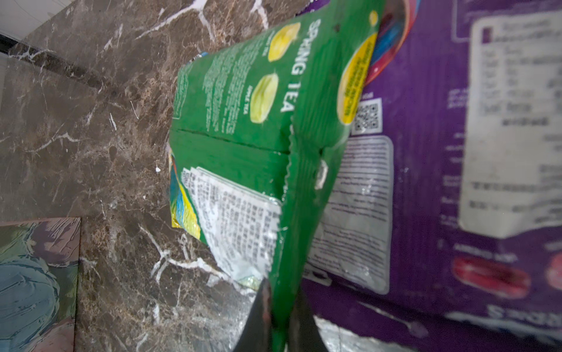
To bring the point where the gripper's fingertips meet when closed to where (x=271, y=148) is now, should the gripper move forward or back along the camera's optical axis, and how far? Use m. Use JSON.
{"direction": "back", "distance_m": 0.024}

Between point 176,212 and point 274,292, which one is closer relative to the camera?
point 274,292

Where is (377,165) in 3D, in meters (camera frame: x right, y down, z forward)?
(0.038, -0.003, 0.077)

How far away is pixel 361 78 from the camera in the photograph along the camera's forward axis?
0.071 m

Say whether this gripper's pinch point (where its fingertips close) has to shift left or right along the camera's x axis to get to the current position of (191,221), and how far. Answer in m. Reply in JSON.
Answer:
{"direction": "left", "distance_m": 0.053}

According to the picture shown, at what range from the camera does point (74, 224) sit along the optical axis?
241 mm

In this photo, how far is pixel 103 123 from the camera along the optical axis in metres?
0.242

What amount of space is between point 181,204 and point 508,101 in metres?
0.149

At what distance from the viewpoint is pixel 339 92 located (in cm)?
6.8

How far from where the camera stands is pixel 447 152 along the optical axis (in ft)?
0.202

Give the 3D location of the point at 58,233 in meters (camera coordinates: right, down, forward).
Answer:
(-0.257, 0.064, 0.227)

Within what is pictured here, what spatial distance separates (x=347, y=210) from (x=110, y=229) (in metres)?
0.260

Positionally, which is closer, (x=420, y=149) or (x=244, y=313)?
(x=420, y=149)

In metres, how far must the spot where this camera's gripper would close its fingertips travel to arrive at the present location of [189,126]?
0.093

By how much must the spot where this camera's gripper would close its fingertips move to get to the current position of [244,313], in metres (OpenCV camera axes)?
(-0.025, 0.042, 0.045)

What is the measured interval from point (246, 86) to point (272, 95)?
0.64 inches

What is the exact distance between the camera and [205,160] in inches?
3.91

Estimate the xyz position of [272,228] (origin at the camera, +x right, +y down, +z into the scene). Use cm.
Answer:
(-0.3, 1.8, 7.0)

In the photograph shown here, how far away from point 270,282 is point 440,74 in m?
0.086

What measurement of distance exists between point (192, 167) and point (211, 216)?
0.029 m

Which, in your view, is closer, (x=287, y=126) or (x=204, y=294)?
(x=287, y=126)

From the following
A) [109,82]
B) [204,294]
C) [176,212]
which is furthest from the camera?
[109,82]

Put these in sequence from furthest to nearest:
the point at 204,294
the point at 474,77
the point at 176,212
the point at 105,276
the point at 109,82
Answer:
1. the point at 109,82
2. the point at 105,276
3. the point at 204,294
4. the point at 176,212
5. the point at 474,77

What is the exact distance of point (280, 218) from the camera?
0.068 m

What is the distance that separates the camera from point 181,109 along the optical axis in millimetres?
121

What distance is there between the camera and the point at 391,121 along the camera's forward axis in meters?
0.071

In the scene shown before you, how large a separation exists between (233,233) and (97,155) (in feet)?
0.867
